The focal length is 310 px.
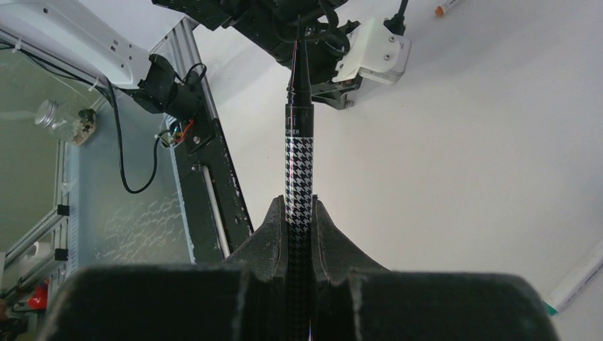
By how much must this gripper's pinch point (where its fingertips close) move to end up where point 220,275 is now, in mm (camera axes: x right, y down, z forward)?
(-8, -5, -116)

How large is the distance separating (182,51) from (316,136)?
18.49 inches

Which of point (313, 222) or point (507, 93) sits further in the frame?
point (507, 93)

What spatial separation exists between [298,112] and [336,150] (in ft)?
1.119

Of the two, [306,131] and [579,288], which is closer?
[306,131]

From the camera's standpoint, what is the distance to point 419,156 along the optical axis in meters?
0.375

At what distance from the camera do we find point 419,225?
1.151 feet

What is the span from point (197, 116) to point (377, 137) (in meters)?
0.376

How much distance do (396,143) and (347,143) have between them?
0.226ft

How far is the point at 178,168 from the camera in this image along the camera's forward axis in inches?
23.70

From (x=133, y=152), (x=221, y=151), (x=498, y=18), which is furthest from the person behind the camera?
(x=133, y=152)

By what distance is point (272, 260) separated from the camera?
3.11 inches

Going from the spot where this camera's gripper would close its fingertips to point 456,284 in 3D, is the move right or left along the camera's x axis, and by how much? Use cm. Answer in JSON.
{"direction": "right", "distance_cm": 1.8}

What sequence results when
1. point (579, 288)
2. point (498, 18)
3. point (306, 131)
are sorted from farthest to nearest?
point (498, 18) → point (579, 288) → point (306, 131)

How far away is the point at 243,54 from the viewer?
24.11 inches

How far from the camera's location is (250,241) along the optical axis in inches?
3.69

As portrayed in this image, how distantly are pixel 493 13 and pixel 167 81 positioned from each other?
0.506 m

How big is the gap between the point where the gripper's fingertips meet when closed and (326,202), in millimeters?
274

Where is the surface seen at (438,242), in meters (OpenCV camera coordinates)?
(0.148, 0.079, 0.336)

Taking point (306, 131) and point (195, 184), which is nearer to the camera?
point (306, 131)

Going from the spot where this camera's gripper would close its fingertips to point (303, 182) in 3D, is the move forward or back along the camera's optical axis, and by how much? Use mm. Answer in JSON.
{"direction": "back", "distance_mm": 47}

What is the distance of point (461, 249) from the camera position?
0.323 metres

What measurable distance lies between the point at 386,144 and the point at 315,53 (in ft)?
0.499

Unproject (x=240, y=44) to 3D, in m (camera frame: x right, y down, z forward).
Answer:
(-0.130, -0.260, 0.628)

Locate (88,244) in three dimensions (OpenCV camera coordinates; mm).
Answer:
(-485, 167, 683)

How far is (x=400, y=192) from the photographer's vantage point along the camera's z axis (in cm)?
37.4

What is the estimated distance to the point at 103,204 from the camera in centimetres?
70.2
